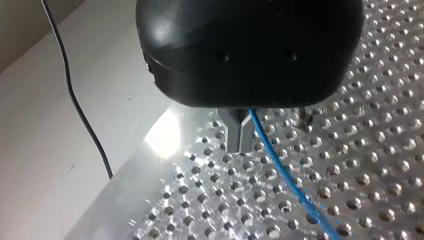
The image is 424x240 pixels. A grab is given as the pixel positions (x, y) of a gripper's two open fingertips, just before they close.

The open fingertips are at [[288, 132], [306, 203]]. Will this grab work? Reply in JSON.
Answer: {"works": false, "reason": "slips"}

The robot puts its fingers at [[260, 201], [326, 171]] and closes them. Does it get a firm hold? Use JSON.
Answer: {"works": true}

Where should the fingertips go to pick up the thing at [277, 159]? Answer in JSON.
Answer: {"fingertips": [[264, 134], [311, 220]]}

